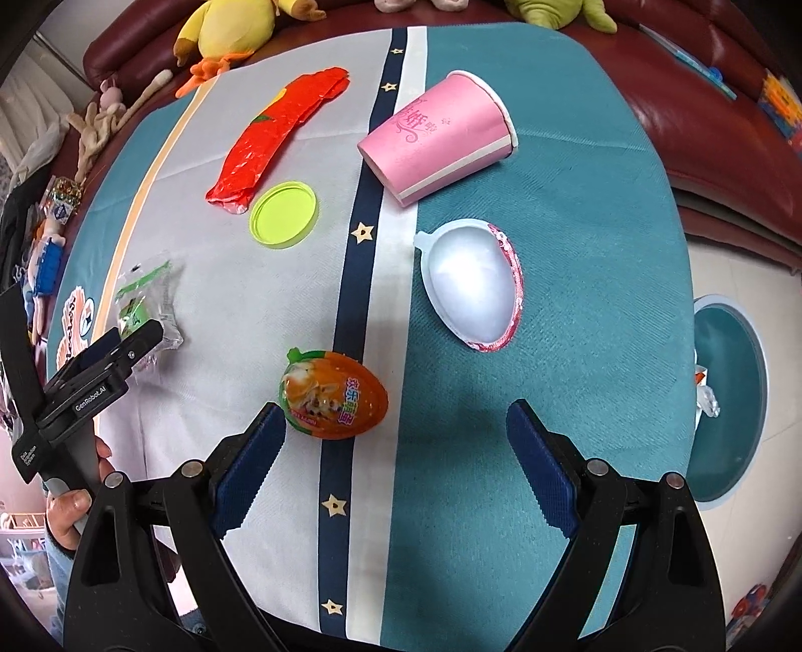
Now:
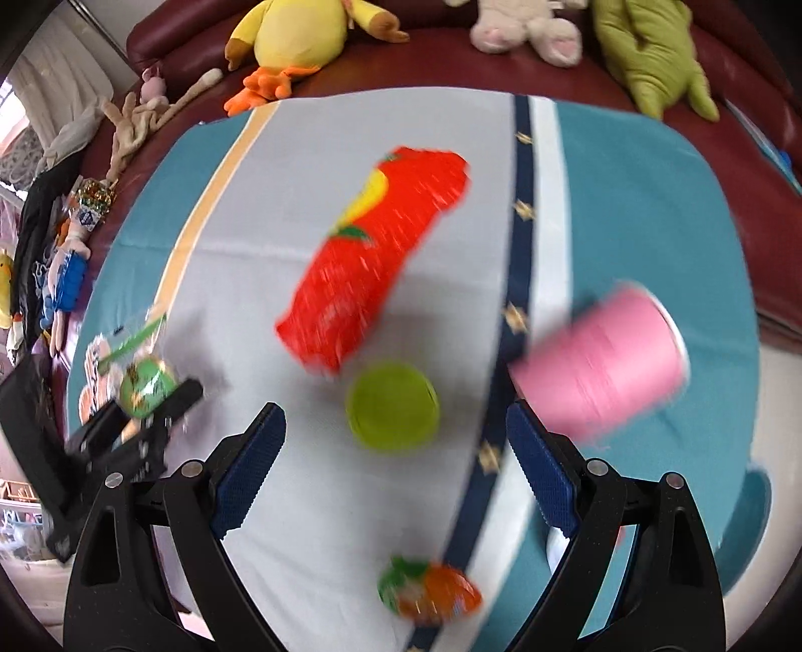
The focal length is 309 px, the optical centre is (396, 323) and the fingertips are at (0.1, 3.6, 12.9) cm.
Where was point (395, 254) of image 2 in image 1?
[288, 124]
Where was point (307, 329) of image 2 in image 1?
[225, 181]
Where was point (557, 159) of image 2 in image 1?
[422, 56]
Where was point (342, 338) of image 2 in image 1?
[248, 177]
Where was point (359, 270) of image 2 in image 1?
[262, 136]
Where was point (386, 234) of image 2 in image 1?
[282, 115]
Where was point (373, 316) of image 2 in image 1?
[270, 159]
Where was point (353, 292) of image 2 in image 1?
[258, 149]
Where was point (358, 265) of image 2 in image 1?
[262, 134]
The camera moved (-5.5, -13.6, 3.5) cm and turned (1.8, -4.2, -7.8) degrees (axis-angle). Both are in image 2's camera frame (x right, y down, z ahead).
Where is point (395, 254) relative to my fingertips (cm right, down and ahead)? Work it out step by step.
Match in image 1: (288, 124)
Lens distortion: too large to triangulate
Depth: about 19.7 cm
Right of the camera = (x - centre x) * depth / focal length = (395 - 396) * 19.7 / 309 = -0.1 cm
Down from the camera = (y - centre y) * depth / focal length = (254 - 323) * 19.7 / 309 = -4.4 cm
Offset = (right, down, depth) - fingertips = (-0.1, -4.4, 19.7) - (0.1, 3.6, 12.9) = (-0.2, -8.0, 6.8) cm
Between the fingers? no
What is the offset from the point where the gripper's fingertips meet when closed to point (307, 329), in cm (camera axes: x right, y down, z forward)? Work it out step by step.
Match in image 1: (225, 181)
Lens distortion: too large to triangulate
Depth: about 19.5 cm
Right of the camera: about -5.8 cm
Down from the camera: about 0.4 cm
Offset = (right, down, depth) - fingertips = (-5.8, 0.4, 19.5) - (0.1, 3.6, 12.9) = (-5.9, -3.2, 6.6) cm
Between the fingers? no
